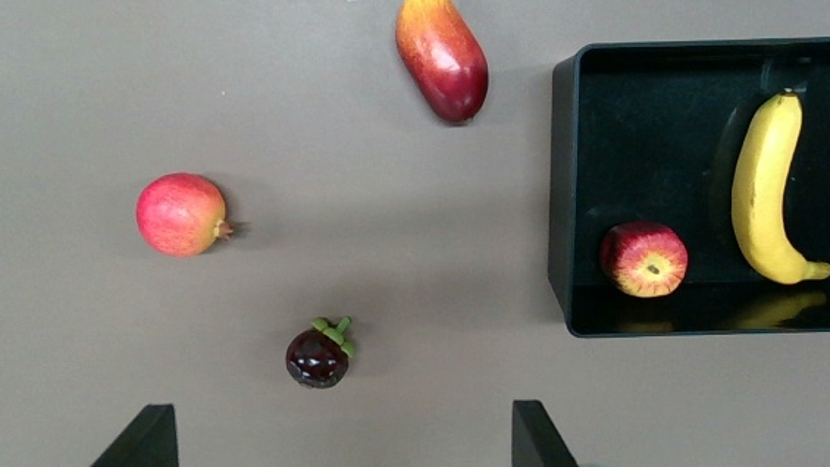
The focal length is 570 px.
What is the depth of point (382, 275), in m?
0.574
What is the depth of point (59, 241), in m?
0.575
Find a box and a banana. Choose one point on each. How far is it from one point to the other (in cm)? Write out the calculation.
Box: at (651, 116), depth ~ 53.7 cm
Banana: at (769, 146), depth ~ 50.5 cm
Gap in the image plane ~ 9.6 cm
Depth gap = 53.7 - 50.5 = 3.2 cm
Straight-line distance = sqrt(gap in the image plane**2 + depth gap**2) = sqrt(9.6**2 + 3.2**2) = 10.1 cm
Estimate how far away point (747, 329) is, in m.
0.470
